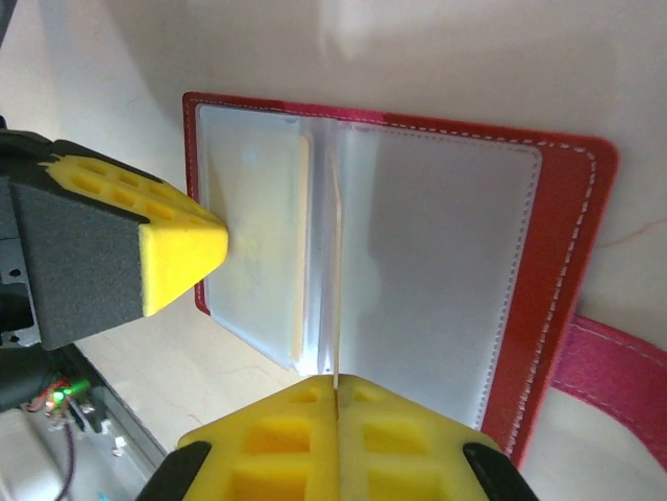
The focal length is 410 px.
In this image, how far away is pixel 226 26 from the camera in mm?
152

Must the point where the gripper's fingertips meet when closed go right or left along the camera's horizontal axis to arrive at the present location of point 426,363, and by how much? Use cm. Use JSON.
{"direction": "right", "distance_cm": 2.9}

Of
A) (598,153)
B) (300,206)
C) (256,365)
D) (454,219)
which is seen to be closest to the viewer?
(598,153)

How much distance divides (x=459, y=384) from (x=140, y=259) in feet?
0.353

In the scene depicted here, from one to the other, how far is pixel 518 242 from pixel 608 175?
0.077ft

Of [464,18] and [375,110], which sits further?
[375,110]

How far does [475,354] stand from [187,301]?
165 mm

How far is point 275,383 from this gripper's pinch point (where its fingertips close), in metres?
0.104

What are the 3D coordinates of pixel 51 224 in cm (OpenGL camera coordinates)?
(-8.3, 0.8, -12.0)

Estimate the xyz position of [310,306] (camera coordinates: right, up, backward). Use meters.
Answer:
(-0.007, -0.019, -0.142)

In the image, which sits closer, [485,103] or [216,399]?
[485,103]

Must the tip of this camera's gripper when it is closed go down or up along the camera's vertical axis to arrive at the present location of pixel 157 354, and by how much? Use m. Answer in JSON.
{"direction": "down", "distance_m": 0.036}

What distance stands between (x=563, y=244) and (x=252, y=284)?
0.357 ft

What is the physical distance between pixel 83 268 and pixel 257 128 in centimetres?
7.1

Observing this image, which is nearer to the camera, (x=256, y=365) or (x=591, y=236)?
(x=591, y=236)

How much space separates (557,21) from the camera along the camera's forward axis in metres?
0.086

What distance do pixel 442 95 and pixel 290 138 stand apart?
0.047 meters

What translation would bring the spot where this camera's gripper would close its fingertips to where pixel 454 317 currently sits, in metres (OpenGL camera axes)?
(0.034, 0.014, -0.025)

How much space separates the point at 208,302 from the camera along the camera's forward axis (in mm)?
192

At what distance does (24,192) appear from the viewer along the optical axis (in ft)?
0.377

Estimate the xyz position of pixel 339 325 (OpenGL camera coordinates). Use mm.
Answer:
(3, -26, -142)

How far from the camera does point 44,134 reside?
317mm

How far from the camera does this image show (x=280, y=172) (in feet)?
0.439

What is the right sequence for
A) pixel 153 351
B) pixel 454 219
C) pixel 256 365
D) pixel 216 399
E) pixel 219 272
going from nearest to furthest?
pixel 454 219 < pixel 219 272 < pixel 256 365 < pixel 216 399 < pixel 153 351

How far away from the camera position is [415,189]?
11.7cm

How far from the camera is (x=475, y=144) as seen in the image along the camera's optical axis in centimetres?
10.3

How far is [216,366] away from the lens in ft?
0.736
